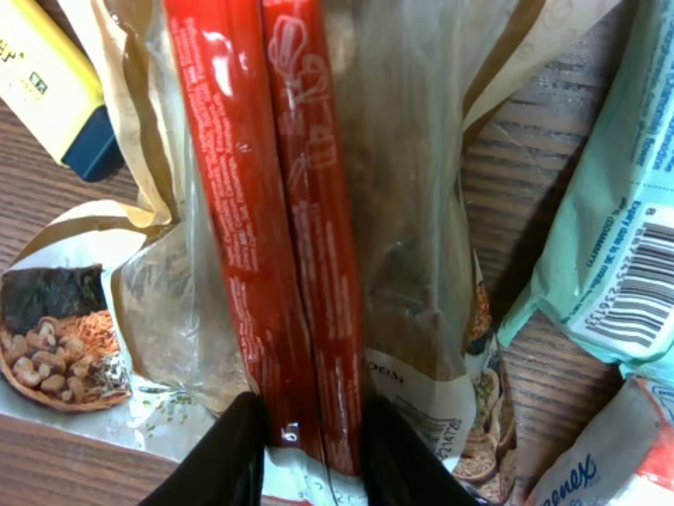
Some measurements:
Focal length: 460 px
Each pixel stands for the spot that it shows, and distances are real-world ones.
The straight-line distance between the spot at pixel (236, 26) and the spot at pixel (603, 218) is 76 mm.
Of the spot at pixel (604, 62) and the spot at pixel (236, 26), the camera is closer to the spot at pixel (236, 26).
From the lens, the spot at pixel (271, 339) is about 78 mm away.
